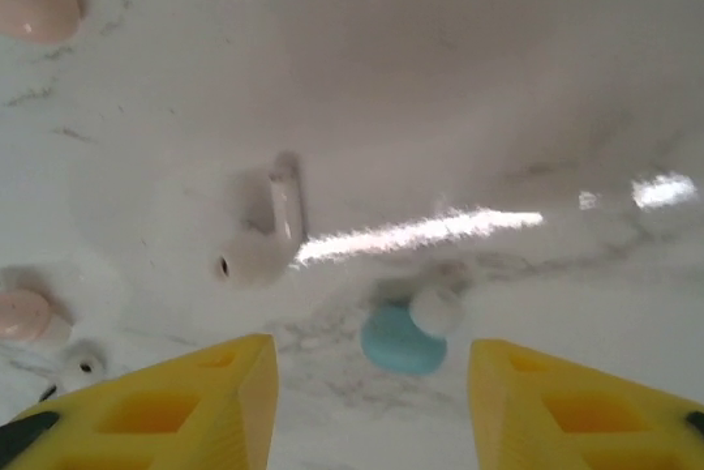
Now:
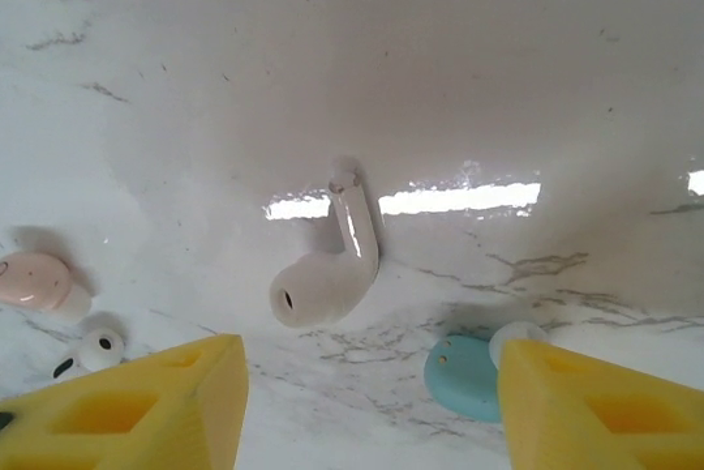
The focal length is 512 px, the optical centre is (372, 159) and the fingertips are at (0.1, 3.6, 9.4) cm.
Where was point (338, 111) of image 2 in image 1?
[266, 120]
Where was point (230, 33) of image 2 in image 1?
[171, 74]
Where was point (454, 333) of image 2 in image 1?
[382, 306]
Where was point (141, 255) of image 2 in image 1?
[112, 278]
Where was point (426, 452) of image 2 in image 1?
[382, 428]
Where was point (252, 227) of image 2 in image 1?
[207, 234]
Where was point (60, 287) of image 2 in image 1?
[41, 317]
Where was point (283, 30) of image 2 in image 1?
[213, 67]
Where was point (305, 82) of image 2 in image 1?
[236, 103]
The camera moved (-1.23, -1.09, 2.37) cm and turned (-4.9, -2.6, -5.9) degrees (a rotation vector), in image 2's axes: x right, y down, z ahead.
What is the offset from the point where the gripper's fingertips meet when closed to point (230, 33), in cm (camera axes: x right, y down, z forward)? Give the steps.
In image 1: (171, 74)
Lens distortion: small
Corrected for the turn = (171, 74) rotated by (4.9, 2.6, 5.9) degrees = (206, 11)
Parallax in x = 206 - 230 = -24 px
Pixels from centre = 206 - 372 = -166 px
Depth = (focal length · move right - pixels from centre · move ahead) / parallax = (512 · (-1.23) - (-166) · 2.37) / (-24) = (-629.76 - (-393.42)) / (-24) = -236.34 / (-24) = 9.8 cm
Right of the camera = (x - centre x) · depth / focal length = (230 - 372) · 9.8 / 512 = -2.7 cm
Down from the camera = (y - centre y) · depth / focal length = (33 - 159) · 9.8 / 512 = -2.4 cm
From the fingertips = (right, down, depth) - fingertips = (-2.7, -2.4, 9.8) - (0.1, 3.6, 9.4) = (-2.8, -6.0, 0.4) cm
Would the fingertips close on that exact spot? no
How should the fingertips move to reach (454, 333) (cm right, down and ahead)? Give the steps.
In image 1: (382, 306)
Lens distortion: small
Corrected for the turn = (382, 306) rotated by (4.9, 2.6, 5.9) degrees = (392, 261)
Parallax in y = 261 - 333 = -72 px
Pixels from centre = 261 - 159 = 102 px
Depth = (focal length · move down - pixels from centre · move ahead) / parallax = (512 · (-1.09) - 102 · 2.37) / (-72) = (-558.08 - 241.74) / (-72) = -799.82 / (-72) = 11.1 cm
Right of the camera = (x - centre x) · depth / focal length = (454 - 372) · 11.1 / 512 = 1.8 cm
Down from the camera = (y - centre y) · depth / focal length = (333 - 159) · 11.1 / 512 = 3.8 cm
From the fingertips = (right, down, depth) - fingertips = (1.8, 3.8, 11.1) - (0.1, 3.6, 9.4) = (1.7, 0.2, 1.7) cm
Would the fingertips close on that exact spot? maybe
